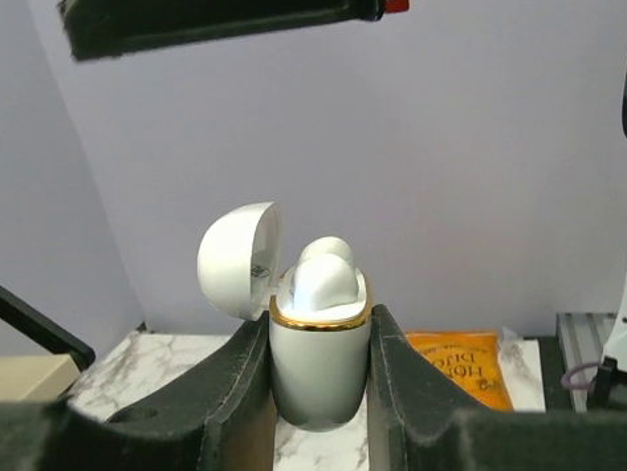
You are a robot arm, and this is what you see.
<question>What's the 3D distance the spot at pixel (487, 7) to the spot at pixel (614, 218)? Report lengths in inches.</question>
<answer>I get 12.8 in.</answer>
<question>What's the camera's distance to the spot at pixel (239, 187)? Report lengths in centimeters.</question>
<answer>Its depth is about 83.5 cm.</answer>
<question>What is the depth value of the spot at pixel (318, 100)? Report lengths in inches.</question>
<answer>29.1 in from the camera.</answer>
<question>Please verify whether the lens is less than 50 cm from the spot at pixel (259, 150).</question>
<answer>No.</answer>
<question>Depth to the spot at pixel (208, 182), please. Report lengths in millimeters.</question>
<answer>It's roughly 850 mm from the lens.</answer>
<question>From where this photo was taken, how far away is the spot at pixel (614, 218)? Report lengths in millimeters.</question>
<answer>About 675 mm from the camera.</answer>
